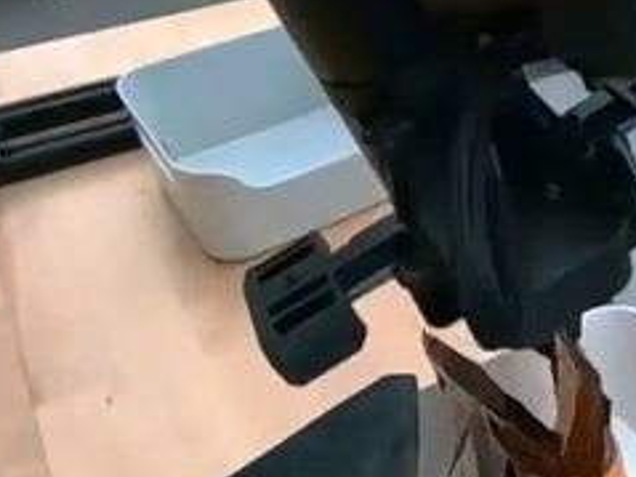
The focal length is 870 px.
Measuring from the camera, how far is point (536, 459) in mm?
332

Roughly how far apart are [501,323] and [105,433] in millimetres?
327

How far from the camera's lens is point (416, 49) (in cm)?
24.0

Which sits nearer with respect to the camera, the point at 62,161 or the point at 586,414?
the point at 586,414

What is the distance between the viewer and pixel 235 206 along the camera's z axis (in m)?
0.556

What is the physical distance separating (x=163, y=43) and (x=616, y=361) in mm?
521

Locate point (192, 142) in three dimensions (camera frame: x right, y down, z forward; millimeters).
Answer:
(-87, -70, 673)

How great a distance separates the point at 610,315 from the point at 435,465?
0.386ft

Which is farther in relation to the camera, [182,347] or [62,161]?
[62,161]

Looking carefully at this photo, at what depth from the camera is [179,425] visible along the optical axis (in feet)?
1.651

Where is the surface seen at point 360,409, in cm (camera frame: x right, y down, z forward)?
(0.5, 1.8, 9.3)

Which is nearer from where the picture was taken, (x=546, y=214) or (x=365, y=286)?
(x=546, y=214)

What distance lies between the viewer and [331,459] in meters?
0.080

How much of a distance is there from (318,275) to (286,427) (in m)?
0.215

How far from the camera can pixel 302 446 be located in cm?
8.4

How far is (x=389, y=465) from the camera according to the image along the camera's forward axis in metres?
0.088

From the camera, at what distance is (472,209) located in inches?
9.51

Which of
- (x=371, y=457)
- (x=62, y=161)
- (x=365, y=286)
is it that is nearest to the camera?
(x=371, y=457)

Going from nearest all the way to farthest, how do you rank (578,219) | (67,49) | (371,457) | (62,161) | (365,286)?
(371,457), (578,219), (365,286), (62,161), (67,49)

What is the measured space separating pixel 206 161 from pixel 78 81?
0.163 m

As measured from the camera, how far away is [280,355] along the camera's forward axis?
287 millimetres

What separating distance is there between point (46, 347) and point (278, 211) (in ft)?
0.514

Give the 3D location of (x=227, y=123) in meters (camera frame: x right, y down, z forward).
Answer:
(-0.063, -0.085, 0.676)
